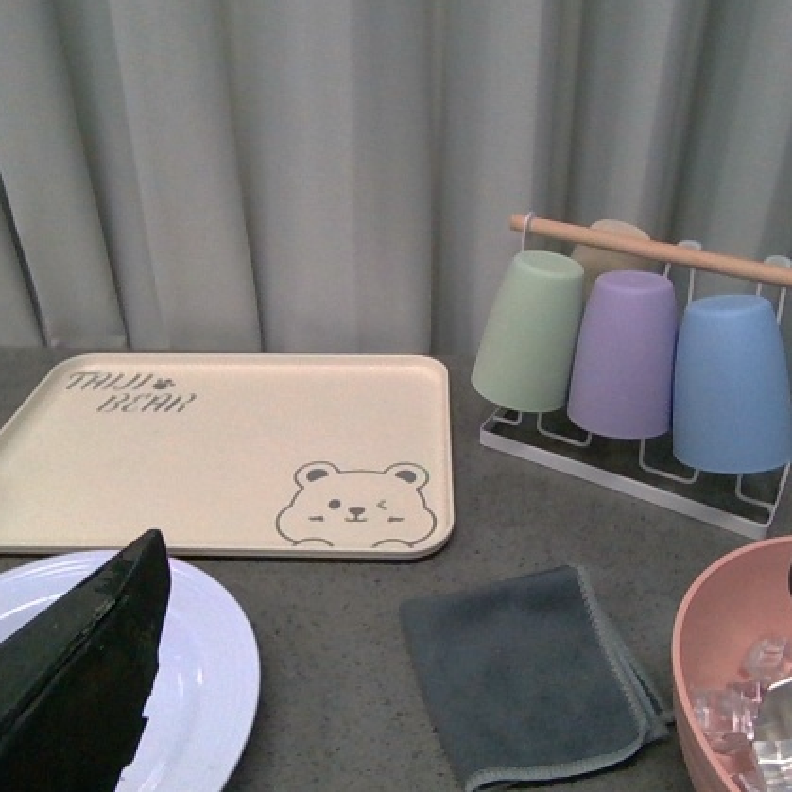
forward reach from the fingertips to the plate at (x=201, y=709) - 178 mm
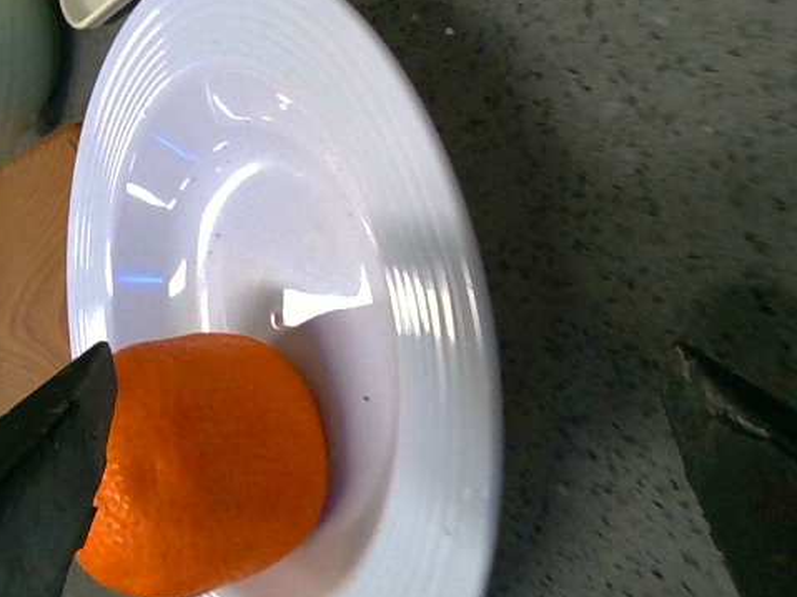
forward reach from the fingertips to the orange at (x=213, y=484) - 31 mm
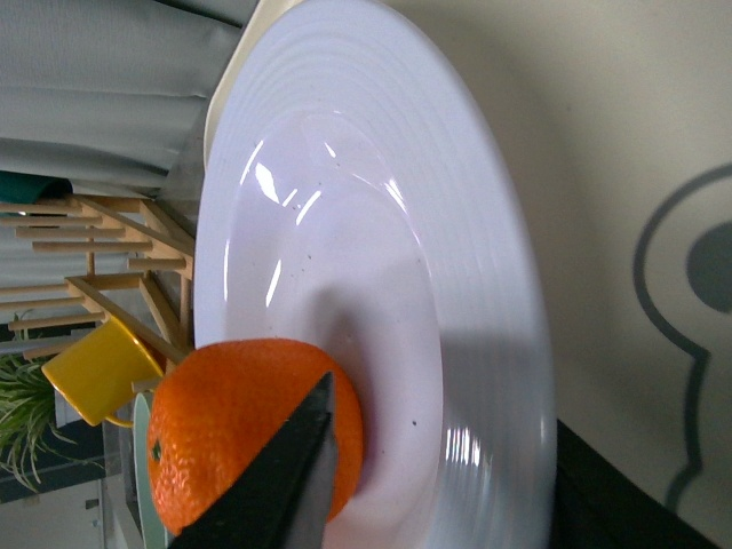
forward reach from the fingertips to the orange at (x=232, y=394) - 31 mm
